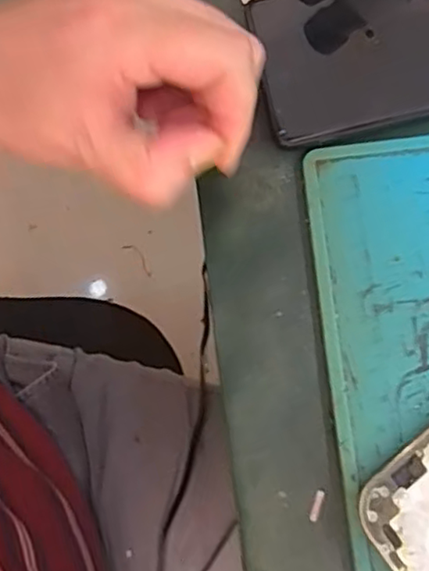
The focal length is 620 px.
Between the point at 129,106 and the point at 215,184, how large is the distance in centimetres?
5.9

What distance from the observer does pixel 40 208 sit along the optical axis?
109.8cm

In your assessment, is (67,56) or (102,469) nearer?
(67,56)

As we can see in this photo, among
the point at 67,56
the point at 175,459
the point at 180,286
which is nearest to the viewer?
the point at 67,56

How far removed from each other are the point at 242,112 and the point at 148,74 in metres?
0.04

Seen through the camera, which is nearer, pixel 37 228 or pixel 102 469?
pixel 102 469

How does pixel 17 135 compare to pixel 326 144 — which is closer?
pixel 17 135

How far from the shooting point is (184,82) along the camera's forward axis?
205 mm

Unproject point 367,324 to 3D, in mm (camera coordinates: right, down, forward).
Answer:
(61, 15, 247)

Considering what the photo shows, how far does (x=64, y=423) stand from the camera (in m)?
0.47

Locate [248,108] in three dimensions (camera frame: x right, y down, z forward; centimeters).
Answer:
(1.2, -6.3, 21.3)

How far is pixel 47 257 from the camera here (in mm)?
1089

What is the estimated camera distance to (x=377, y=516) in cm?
22.9

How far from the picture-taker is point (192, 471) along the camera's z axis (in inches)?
17.83

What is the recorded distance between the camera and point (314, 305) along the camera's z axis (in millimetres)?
253

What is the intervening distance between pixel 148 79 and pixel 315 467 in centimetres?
15.4

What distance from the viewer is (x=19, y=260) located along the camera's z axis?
1.10 m

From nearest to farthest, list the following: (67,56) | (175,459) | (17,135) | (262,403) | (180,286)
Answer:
(67,56) < (17,135) < (262,403) < (175,459) < (180,286)

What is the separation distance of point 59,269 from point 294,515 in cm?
89.0

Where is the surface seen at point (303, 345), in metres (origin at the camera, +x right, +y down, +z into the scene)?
(0.036, 0.023, 0.251)

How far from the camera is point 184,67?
200 millimetres

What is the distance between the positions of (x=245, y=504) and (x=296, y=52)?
523 mm

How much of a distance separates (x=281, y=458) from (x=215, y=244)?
8.6 centimetres
